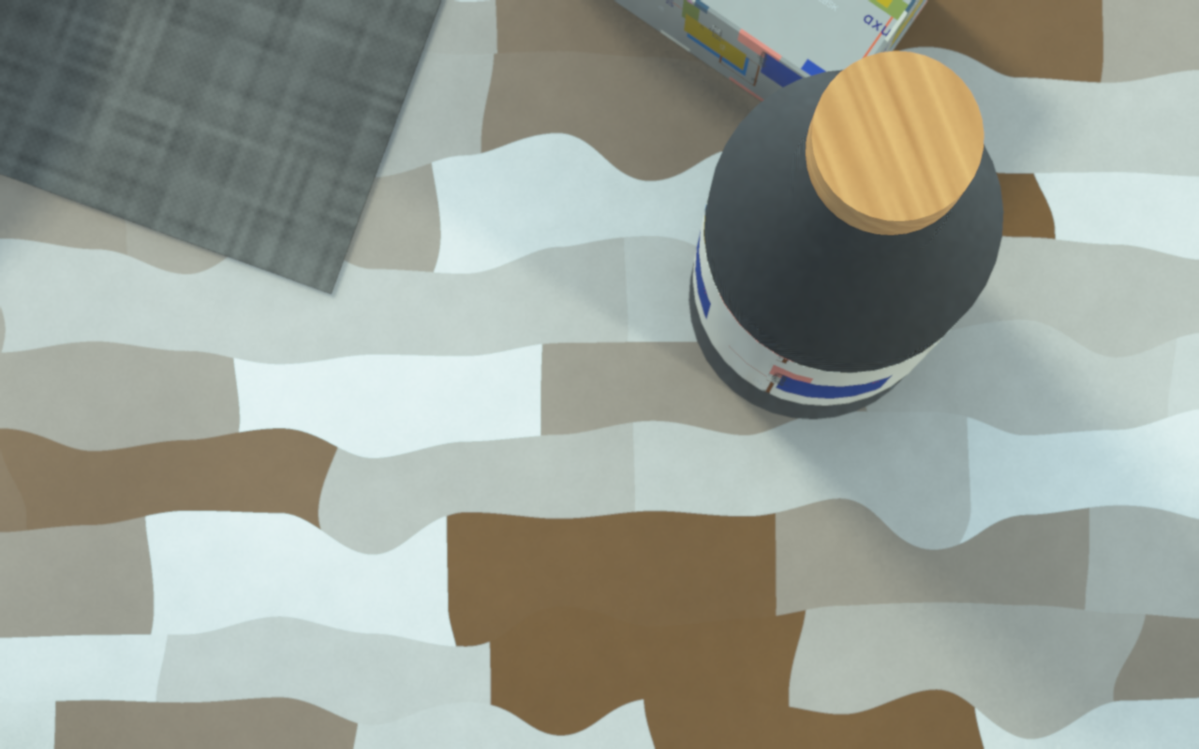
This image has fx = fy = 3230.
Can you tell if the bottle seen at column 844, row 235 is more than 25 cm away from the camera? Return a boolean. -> true
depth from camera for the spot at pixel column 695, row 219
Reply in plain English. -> The image puts the spot at pixel column 695, row 219 at a depth of 79.4 cm.
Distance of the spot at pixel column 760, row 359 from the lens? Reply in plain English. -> Measured from the camera, the spot at pixel column 760, row 359 is 70.0 cm away.
